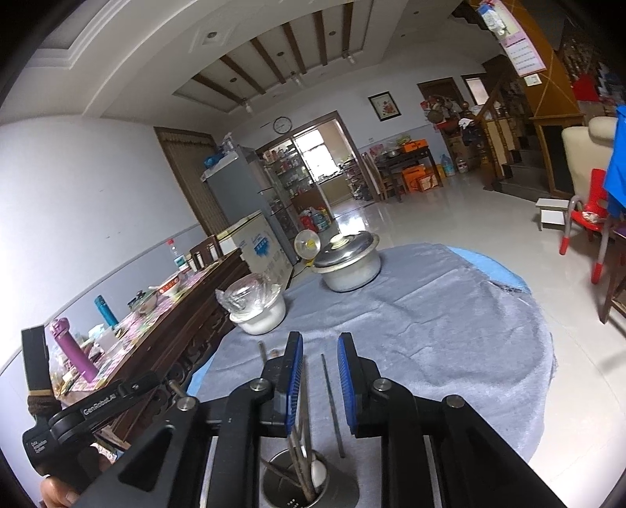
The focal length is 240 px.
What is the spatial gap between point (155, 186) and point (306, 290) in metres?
2.20

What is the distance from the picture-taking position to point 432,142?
3884mm

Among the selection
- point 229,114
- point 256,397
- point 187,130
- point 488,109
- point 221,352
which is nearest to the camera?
point 256,397

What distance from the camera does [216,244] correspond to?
1.51 meters

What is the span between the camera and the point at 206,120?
3.02 meters

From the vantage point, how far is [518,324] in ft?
0.95

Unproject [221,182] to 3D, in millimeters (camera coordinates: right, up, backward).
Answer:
(-1289, 1258, -2888)

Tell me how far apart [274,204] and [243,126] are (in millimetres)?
2361

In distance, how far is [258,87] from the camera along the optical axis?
9.257 ft

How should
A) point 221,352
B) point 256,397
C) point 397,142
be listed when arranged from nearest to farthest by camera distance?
1. point 256,397
2. point 221,352
3. point 397,142

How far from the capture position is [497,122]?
1.91 m

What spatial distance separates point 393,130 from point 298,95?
199.8 cm

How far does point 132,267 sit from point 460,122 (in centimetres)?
368.8

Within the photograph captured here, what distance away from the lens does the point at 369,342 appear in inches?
18.09

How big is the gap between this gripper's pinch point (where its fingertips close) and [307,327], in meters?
0.50

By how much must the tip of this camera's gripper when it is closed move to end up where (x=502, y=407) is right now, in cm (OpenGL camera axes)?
(23.9, -13.5, -7.7)

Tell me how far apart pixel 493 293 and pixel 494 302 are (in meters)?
0.02

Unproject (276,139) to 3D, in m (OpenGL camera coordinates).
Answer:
(-0.807, 2.717, -4.197)

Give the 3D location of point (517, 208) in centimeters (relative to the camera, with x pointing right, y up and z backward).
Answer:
(200.8, 68.0, -172.5)

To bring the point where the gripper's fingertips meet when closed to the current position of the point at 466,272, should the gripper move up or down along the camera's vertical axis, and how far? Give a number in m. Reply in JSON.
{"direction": "up", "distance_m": 0.044}

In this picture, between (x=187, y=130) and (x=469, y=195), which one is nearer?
(x=469, y=195)

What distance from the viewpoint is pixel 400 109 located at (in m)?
3.71

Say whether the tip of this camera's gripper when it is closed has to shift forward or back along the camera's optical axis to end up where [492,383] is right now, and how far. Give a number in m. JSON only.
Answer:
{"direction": "forward", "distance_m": 0.115}

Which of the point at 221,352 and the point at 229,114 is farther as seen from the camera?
the point at 229,114

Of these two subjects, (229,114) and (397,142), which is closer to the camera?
(229,114)

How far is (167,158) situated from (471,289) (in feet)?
10.24

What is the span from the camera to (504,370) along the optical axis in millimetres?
248
